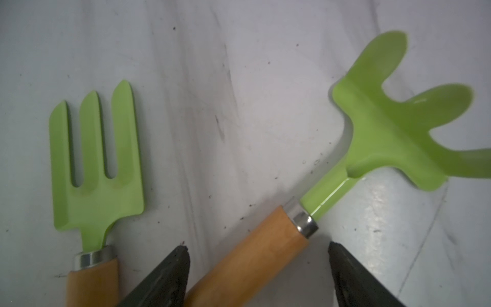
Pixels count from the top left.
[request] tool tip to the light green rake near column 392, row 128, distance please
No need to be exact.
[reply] 9 cm in a straight line.
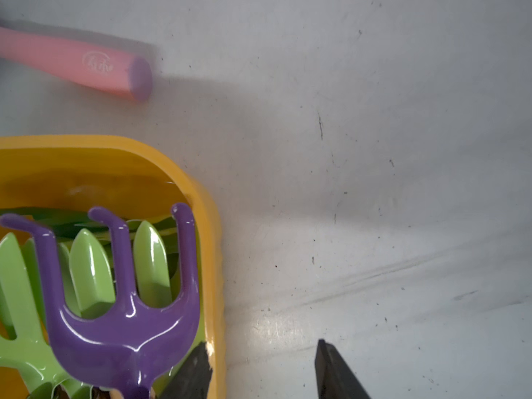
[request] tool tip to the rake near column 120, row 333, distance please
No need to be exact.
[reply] 7 cm in a straight line.
